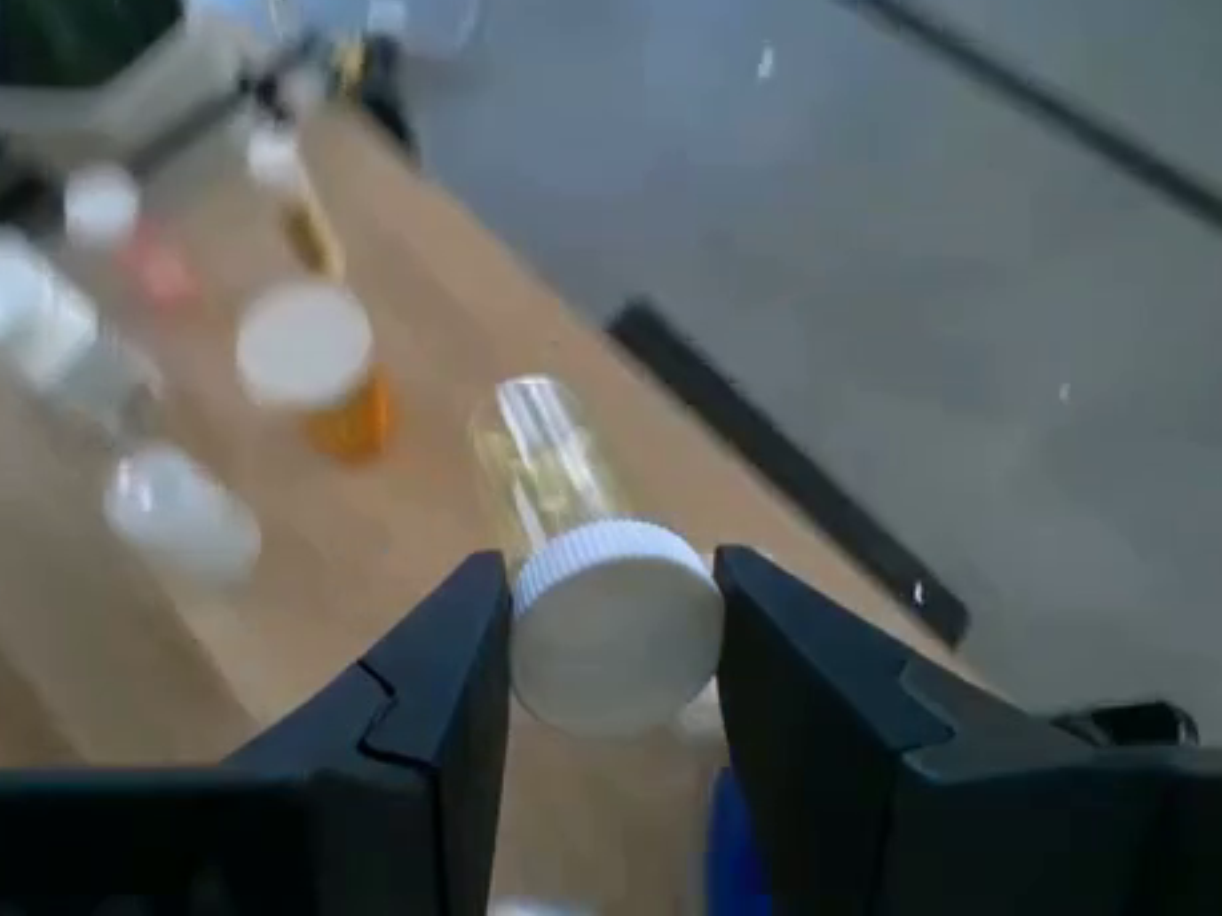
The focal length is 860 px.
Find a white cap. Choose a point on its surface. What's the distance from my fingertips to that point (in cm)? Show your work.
Where the fingertips would meet: at (614, 585), depth ≈ 10.9 cm
White cap: at (618, 605), depth ≈ 9.6 cm
Forward = object depth - fingertip depth = 9.6 - 10.9 = -1.3 cm
Right of the fingertips ≈ -0.1 cm
Down from the fingertips ≈ 0.0 cm
Distance = sqrt(forward^2 + right^2 + down^2) = sqrt((-1.3)^2 + (-0.1)^2 + 0.0^2) = 1.3 cm
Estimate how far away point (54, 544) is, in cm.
49.6
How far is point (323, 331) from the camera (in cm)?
28.9
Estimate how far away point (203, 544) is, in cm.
28.7
